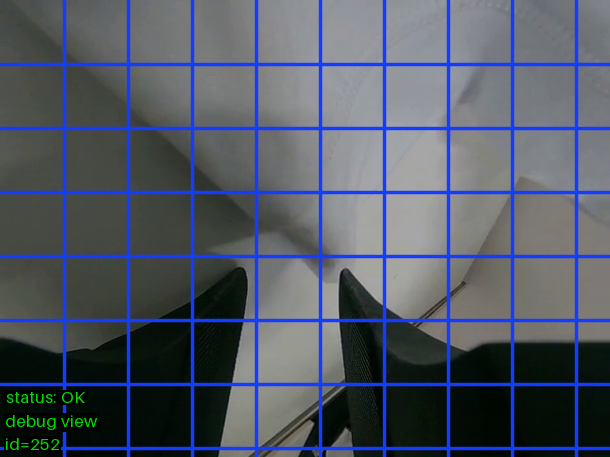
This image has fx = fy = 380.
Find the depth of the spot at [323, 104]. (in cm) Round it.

Roughly 13 cm.

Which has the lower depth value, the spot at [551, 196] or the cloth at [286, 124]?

The cloth at [286, 124].

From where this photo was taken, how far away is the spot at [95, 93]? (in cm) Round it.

Roughly 8 cm.

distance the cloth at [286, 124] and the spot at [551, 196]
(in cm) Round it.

Roughly 51 cm.

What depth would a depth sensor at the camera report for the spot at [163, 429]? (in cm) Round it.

Roughly 7 cm.

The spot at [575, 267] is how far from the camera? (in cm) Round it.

Roughly 50 cm.

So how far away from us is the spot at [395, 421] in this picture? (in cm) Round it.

Roughly 6 cm.

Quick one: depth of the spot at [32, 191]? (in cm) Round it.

Roughly 8 cm.

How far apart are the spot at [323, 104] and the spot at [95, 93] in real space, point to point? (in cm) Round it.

Roughly 8 cm.

